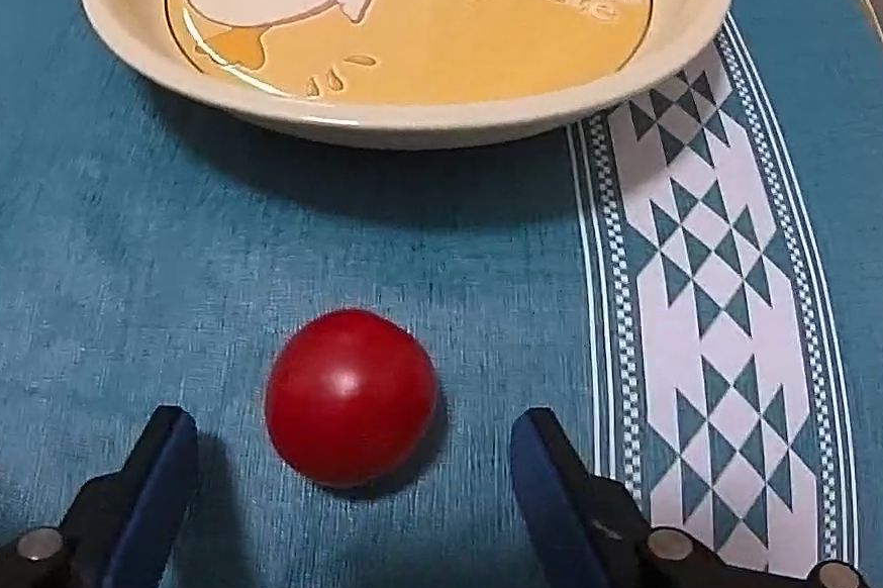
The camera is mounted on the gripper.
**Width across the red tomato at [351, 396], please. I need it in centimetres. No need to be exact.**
3 cm

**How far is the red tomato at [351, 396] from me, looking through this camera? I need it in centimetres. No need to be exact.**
11 cm

